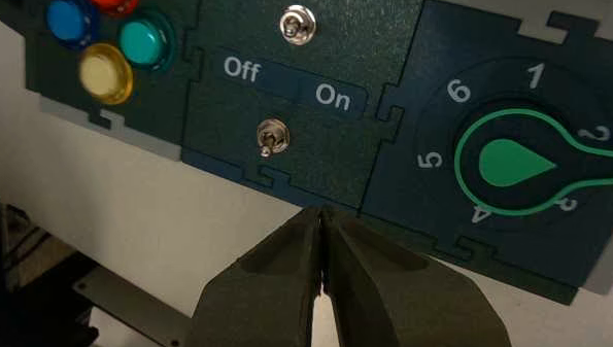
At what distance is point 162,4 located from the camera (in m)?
0.209

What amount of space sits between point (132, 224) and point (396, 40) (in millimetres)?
287

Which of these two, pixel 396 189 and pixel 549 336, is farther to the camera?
pixel 549 336

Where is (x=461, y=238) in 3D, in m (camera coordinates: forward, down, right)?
(0.204, 0.029, 0.070)

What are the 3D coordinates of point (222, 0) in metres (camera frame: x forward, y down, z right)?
(0.200, -0.081, -0.040)

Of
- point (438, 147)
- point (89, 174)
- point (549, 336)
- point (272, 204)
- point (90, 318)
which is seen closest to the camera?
point (438, 147)

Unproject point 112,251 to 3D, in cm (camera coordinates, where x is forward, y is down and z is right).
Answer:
(40.0, 7.1, -17.7)

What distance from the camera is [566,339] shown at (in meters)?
0.259

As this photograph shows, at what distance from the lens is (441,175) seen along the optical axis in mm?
196

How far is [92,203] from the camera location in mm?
383

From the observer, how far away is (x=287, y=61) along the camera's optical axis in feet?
0.658

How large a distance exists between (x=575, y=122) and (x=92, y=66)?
0.227 metres

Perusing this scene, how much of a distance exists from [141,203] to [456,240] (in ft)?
0.850

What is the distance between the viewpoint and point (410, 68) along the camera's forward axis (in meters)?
0.185

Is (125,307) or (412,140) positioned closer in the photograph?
(412,140)

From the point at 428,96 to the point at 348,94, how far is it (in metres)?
0.034

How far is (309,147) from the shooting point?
21.2 cm

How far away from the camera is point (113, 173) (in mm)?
360

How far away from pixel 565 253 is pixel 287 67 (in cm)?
14.6

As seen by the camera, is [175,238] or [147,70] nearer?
[147,70]

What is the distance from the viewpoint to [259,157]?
0.729 ft

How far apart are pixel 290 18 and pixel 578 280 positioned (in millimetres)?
170

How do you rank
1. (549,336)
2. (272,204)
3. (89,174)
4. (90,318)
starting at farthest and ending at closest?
(90,318) > (89,174) > (272,204) > (549,336)
